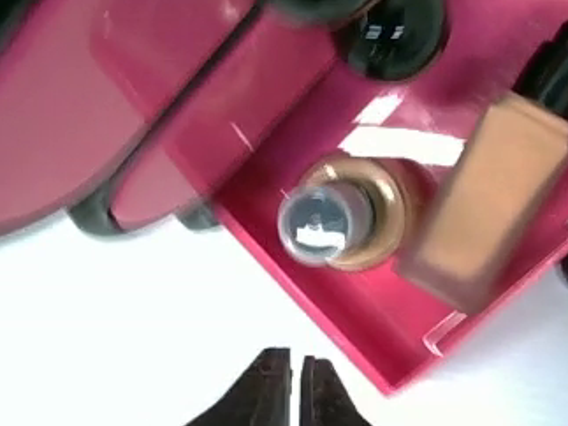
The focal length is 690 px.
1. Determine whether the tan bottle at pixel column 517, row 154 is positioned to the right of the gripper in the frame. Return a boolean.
True
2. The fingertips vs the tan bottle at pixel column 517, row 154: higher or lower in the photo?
Lower
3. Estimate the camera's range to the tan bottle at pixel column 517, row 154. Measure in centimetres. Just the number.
21
